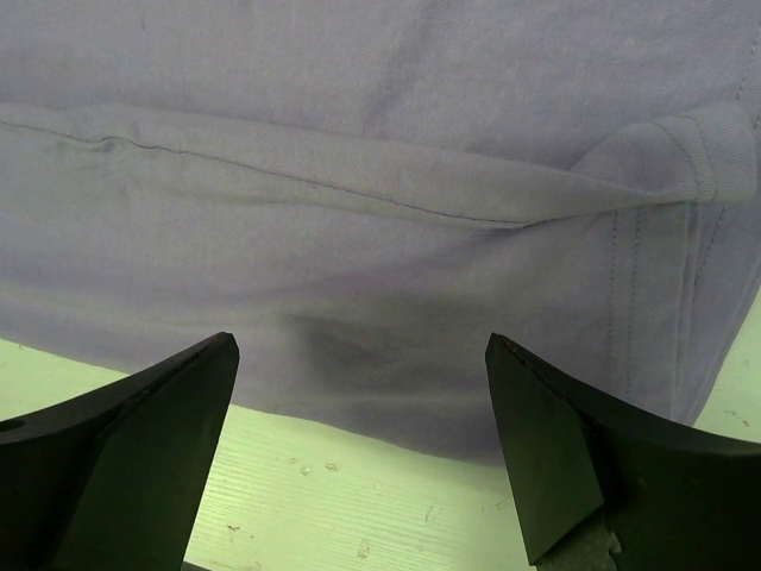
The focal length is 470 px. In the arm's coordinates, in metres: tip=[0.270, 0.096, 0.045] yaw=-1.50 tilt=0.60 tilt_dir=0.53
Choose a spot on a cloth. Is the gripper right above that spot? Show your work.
Cloth: at (358, 187)
Going straight down, the gripper lands at: (391, 305)
Error right in the image ≈ -0.013 m
Error up in the image ≈ 0.045 m
Image right, in the arm's axes = (cos(yaw), sin(yaw)) = (cos(-1.50), sin(-1.50)) = (0.071, -0.997)
Image up, in the arm's axes = (-sin(yaw), cos(yaw)) = (0.997, 0.071)
Move = error right × image right + error up × image up = -0.013 × (0.071, -0.997) + 0.045 × (0.997, 0.071) = (0.044, 0.016) m
Target = tip + move = (0.270, 0.096) + (0.044, 0.016) = (0.314, 0.112) m
Distance to move = √(0.044² + 0.016²) = 0.047 m
Lined up (within 0.02 m)? 0.047 ≥ 0.02, so no
